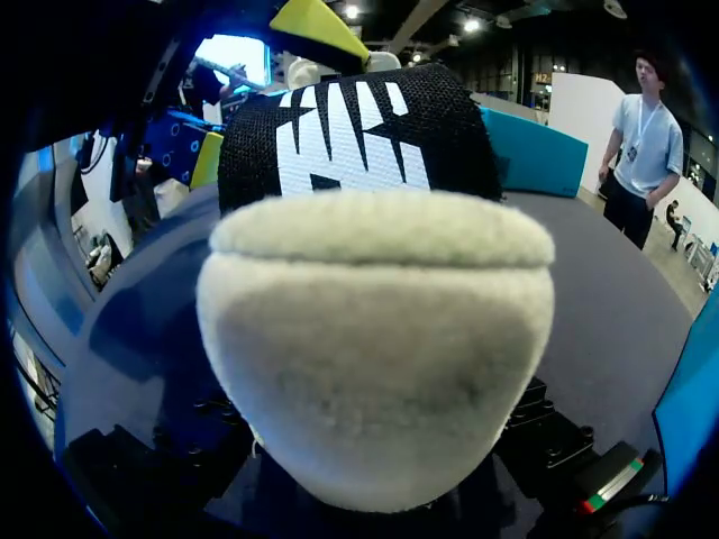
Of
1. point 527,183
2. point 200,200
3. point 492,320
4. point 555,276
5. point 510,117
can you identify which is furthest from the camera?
point 200,200

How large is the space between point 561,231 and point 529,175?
15.5 cm

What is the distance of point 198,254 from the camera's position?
0.23 meters

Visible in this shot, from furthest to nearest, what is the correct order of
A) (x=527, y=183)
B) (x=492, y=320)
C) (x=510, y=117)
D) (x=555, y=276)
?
(x=527, y=183), (x=510, y=117), (x=555, y=276), (x=492, y=320)

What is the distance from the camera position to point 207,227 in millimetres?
281

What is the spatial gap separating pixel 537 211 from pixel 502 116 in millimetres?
164

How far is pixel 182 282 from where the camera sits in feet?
0.62

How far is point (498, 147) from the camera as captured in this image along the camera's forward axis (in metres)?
0.31

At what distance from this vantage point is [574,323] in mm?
143

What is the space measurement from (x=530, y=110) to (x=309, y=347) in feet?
24.59

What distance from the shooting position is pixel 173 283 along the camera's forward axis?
7.48 inches

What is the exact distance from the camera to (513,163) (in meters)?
0.33

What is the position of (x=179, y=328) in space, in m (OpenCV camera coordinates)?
(-0.167, 0.045, 0.147)

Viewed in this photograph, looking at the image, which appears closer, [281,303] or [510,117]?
[281,303]

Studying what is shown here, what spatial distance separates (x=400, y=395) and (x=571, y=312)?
0.665 ft

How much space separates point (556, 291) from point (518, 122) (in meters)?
0.30

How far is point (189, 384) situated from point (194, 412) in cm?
2.3

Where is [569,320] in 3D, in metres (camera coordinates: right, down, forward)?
(0.162, 0.037, 0.146)

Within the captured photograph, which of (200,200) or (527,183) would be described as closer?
(527,183)

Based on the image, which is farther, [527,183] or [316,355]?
[527,183]

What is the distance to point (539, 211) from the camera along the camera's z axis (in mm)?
303

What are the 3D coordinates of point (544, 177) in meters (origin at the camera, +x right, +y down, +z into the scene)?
(0.333, -0.194, 0.348)

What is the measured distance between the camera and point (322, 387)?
37 millimetres
